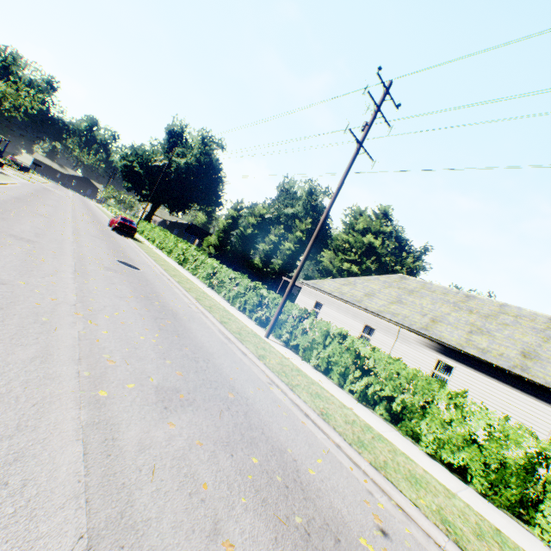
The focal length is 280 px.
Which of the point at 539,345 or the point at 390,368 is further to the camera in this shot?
the point at 539,345

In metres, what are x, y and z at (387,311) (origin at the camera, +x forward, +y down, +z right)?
(19.03, 2.47, 7.76)

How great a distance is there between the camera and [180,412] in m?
3.99

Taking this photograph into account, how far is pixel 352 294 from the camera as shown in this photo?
21734mm

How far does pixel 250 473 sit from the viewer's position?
11.4 feet

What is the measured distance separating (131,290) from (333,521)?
818 cm

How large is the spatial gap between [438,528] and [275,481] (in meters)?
2.69

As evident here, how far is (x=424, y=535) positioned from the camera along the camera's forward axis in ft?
13.0

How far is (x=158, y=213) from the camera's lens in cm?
7362

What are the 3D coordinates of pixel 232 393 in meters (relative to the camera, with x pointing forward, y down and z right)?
(5.38, 2.29, -0.85)

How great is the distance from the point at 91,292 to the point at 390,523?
7.72 m

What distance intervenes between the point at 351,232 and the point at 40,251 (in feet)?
165

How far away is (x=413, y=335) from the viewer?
17.0m

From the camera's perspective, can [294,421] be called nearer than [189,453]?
No

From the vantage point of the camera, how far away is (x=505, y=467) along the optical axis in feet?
19.1

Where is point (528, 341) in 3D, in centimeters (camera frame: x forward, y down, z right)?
(1491, 356, 1367)

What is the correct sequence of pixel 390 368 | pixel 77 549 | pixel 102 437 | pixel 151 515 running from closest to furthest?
pixel 77 549, pixel 151 515, pixel 102 437, pixel 390 368

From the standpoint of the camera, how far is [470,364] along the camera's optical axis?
14.5 meters

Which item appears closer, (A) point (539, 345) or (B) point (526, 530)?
(B) point (526, 530)

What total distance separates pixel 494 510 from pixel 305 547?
5.37m

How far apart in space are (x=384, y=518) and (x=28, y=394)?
482 cm

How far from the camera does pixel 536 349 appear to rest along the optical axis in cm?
1430

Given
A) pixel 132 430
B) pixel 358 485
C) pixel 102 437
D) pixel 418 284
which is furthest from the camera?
pixel 418 284
